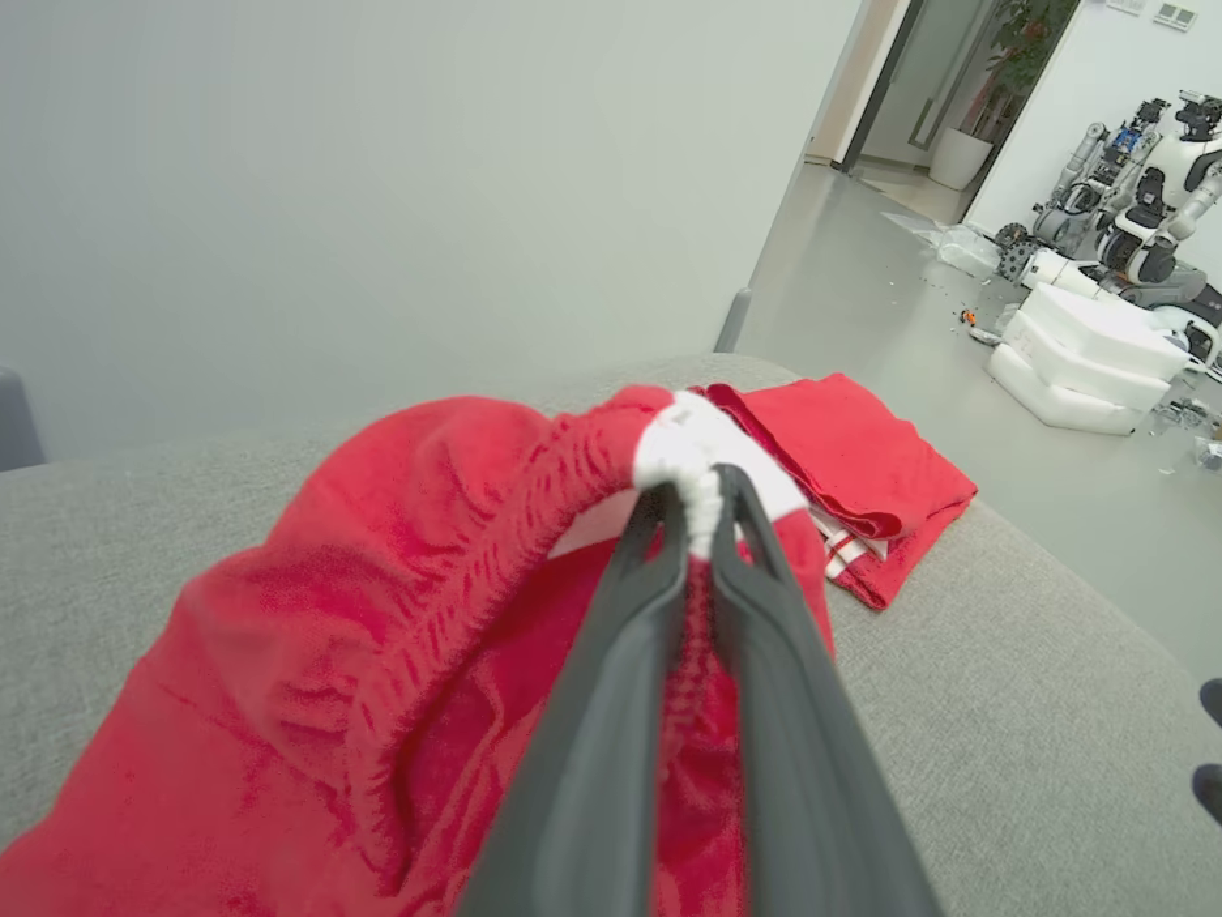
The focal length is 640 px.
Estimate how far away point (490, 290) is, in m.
0.735
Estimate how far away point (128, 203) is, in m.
0.456
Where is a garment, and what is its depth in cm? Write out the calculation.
Pixel: (883, 485)
Edge pixels: (758, 391), (925, 553)
Size in the image = sqrt((925 - 758)**2 + (553 - 391)**2) = 233 px
Real size ~ 15.0 cm
Distance = focal length * real size / size in the image = 640 * 15.0 / 233 = 41.2 cm
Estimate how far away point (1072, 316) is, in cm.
166.7
